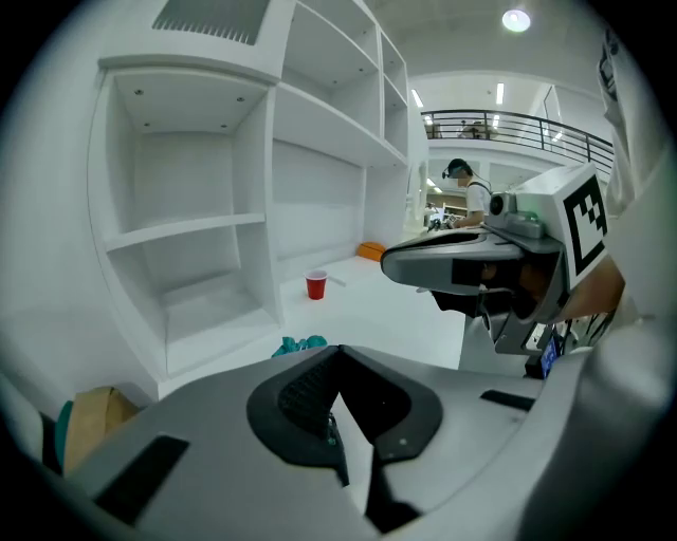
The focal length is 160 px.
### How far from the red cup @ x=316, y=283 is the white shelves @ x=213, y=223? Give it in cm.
30.9 cm.

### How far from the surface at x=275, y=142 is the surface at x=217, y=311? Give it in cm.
56.2 cm.

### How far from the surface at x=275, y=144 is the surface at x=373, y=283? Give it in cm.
61.1 cm.

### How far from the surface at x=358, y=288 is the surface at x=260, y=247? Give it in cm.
35.6 cm.

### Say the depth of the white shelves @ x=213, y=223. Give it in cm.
20.2 cm.

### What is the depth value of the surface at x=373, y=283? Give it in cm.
59.8 cm.

